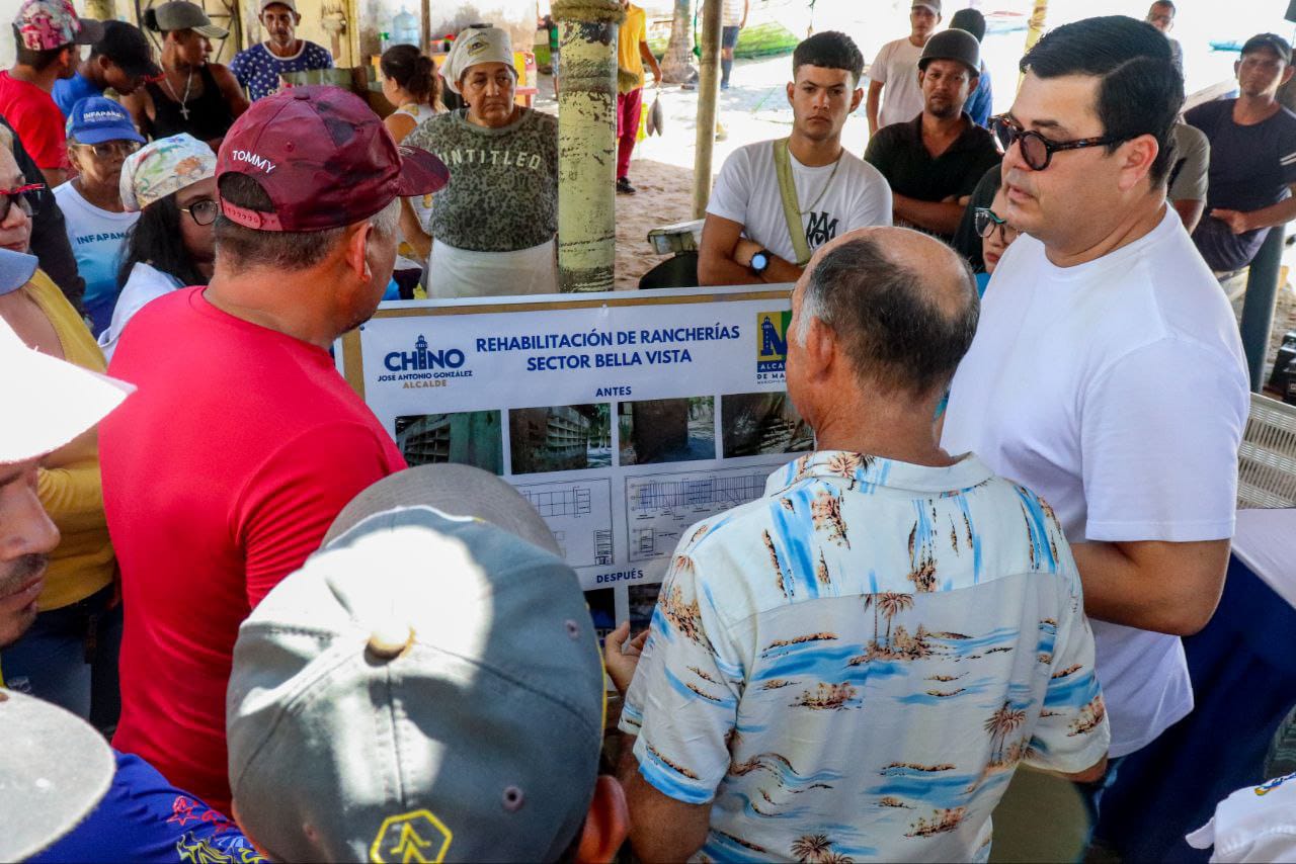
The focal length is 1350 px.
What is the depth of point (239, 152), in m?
1.447
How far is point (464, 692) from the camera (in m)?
0.945
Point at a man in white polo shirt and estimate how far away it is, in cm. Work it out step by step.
Pixel: (1111, 360)
Endpoints: (1078, 23), (1150, 736)
Size in the image = sqrt((1150 - 1078)**2 + (736 - 23)**2) = 717 px
Physical size ~ 84.6 cm
Distance = focal length * physical size / size in the image = 1350 * 84.6 / 717 = 159.3 cm
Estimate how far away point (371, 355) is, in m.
1.972
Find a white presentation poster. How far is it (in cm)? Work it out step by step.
Pixel: (593, 411)
Endpoints: (341, 368), (808, 449)
Size in the image = sqrt((808 - 341)**2 + (449 - 368)**2) = 474 px
Physical size ~ 71.9 cm
Distance = focal length * physical size / size in the image = 1350 * 71.9 / 474 = 204.8 cm
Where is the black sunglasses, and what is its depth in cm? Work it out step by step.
Pixel: (1040, 143)
Endpoints: (994, 137), (1126, 140)
Size in the image = sqrt((1126 - 994)**2 + (140 - 137)**2) = 132 px
Physical size ~ 16.1 cm
Distance = focal length * physical size / size in the image = 1350 * 16.1 / 132 = 164.7 cm
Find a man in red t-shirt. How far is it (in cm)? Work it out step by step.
Pixel: (245, 408)
Endpoints: (152, 761), (338, 92)
Size in the image = sqrt((338 - 152)**2 + (761 - 92)**2) = 694 px
Physical size ~ 71.5 cm
Distance = focal length * physical size / size in the image = 1350 * 71.5 / 694 = 139.1 cm
